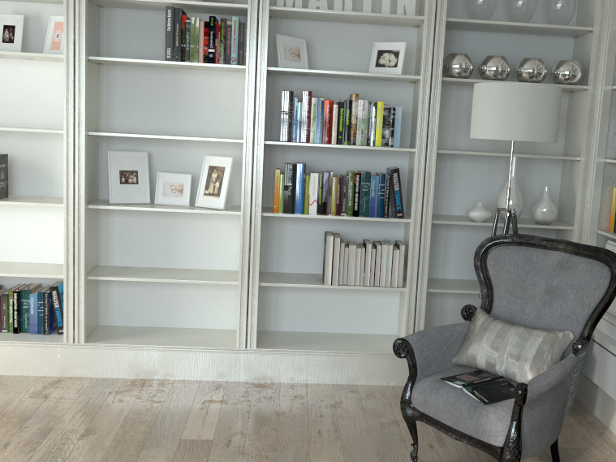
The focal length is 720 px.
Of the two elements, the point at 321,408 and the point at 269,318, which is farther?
the point at 269,318

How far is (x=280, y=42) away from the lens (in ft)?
13.3

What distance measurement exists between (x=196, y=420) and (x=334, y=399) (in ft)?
2.58

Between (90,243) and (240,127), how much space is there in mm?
1117

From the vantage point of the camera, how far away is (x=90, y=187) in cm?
423

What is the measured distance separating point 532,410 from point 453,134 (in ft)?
6.80

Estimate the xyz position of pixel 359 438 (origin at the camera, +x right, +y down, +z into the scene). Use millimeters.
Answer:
(253, 1006, 3492)

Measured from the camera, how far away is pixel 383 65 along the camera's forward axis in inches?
161

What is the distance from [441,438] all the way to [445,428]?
505mm

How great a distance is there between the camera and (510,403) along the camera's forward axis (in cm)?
289

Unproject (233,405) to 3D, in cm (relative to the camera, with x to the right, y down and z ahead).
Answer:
(-39, 93, 384)

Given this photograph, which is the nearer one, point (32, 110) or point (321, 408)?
point (321, 408)

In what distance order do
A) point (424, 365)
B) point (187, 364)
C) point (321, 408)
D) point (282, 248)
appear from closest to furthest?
point (424, 365) < point (321, 408) < point (187, 364) < point (282, 248)

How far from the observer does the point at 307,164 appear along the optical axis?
14.5ft

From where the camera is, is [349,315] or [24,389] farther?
[349,315]

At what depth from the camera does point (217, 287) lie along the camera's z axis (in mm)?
4511

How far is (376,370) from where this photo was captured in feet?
13.8

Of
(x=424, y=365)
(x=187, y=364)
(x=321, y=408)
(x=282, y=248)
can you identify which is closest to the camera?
(x=424, y=365)

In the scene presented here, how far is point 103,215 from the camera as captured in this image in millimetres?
4434

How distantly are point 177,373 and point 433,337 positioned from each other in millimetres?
1640

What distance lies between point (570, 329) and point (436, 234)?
59.7 inches

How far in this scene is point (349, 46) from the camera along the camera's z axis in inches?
170

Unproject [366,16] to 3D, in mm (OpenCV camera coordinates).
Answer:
(328, -1200, 4019)
